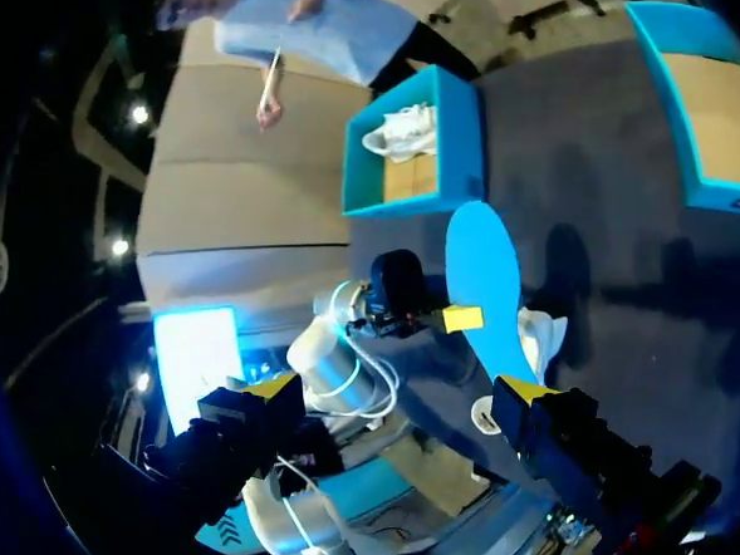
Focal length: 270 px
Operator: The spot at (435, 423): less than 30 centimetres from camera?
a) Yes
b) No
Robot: b) No
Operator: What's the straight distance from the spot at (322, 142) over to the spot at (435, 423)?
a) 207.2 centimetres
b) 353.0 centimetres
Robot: a) 207.2 centimetres
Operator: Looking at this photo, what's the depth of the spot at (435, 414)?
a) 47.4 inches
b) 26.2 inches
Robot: b) 26.2 inches
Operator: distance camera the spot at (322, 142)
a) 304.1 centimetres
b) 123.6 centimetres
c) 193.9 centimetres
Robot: c) 193.9 centimetres
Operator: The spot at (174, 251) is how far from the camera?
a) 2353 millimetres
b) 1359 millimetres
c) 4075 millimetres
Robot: b) 1359 millimetres
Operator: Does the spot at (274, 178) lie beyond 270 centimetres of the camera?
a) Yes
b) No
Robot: b) No
